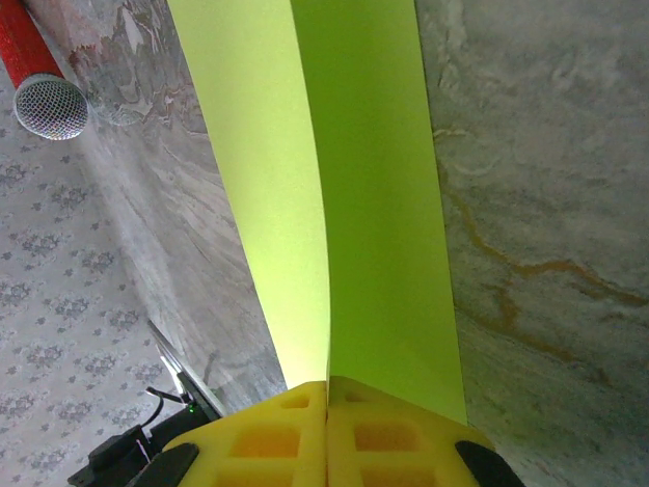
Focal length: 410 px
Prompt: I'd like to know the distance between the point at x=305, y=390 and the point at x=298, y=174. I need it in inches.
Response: 2.1 in

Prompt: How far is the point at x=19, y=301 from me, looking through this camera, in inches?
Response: 24.8 in

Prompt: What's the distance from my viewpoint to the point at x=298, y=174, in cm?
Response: 10.7 cm

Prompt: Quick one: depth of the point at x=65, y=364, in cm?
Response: 67.7 cm

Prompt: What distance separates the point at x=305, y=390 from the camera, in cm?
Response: 8.4 cm

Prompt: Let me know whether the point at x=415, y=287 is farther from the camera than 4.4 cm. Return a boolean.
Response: True

